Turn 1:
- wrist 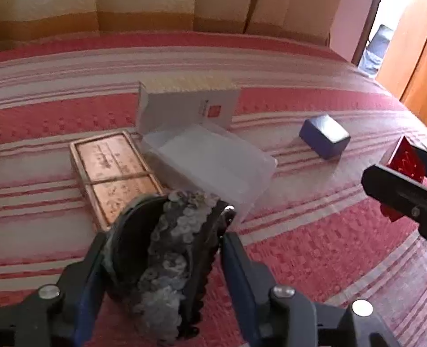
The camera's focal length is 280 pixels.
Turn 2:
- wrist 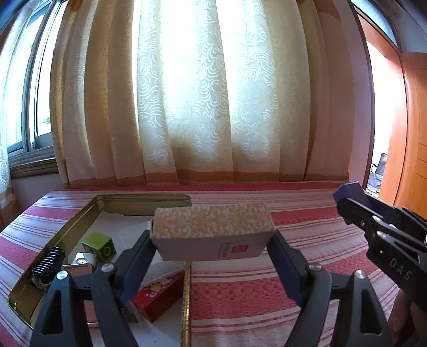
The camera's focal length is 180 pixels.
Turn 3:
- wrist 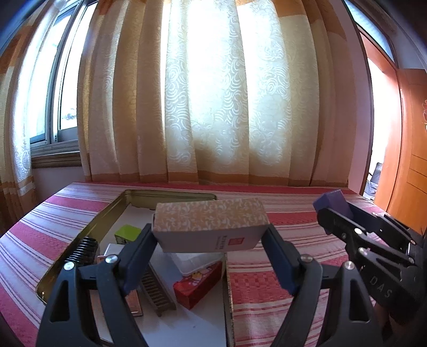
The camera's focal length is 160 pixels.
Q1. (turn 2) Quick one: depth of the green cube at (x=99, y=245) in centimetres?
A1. 18.0

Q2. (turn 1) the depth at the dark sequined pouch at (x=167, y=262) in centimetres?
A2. 10.3

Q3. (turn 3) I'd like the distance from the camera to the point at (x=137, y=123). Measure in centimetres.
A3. 41.5

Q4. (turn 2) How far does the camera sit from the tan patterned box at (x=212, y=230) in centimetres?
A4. 9.7

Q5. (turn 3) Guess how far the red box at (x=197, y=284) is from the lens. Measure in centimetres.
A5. 14.0

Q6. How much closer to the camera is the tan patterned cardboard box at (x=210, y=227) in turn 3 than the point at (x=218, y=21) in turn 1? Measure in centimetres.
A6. 32.2

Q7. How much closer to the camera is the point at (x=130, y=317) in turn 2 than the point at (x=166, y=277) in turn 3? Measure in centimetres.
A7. 7.2

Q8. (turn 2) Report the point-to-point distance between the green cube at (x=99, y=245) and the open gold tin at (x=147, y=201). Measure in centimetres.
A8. 14.0

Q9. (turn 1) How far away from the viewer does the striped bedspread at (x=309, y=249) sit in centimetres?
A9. 16.8

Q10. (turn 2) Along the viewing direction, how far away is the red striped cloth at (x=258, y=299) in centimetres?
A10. 15.5

